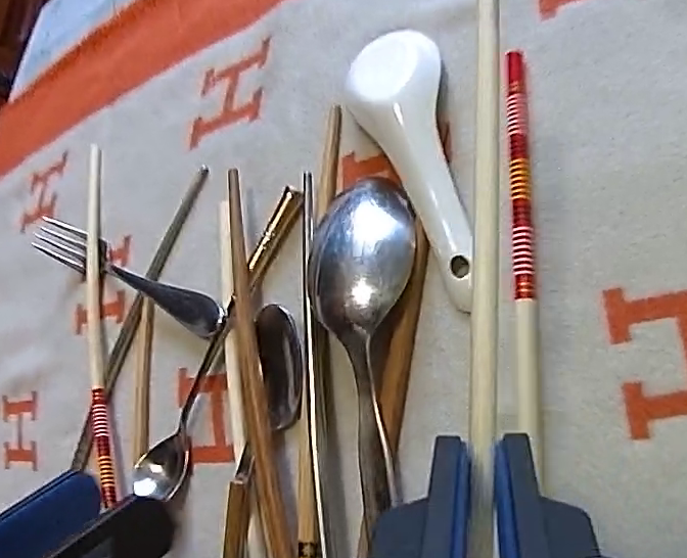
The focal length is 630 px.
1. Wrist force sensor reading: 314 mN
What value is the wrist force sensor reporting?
314 mN
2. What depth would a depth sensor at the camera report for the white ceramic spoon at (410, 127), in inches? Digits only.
8.0
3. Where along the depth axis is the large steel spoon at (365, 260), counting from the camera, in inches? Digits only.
8.0
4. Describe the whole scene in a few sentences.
Chopsticks, metal spoons, a fork and a white spoon are spread out on a pale cloth patterned with orange letter H shapes. Dark blue and black gripper parts reach in from the bottom of the view. One pale stick stands between two of the gripper's jaws.
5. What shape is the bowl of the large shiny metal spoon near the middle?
It is oval.
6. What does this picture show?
It shows an assortment of chopsticks, spoons and a fork lying on a pale cloth with orange H shapes, with gripper parts at the bottom edge.
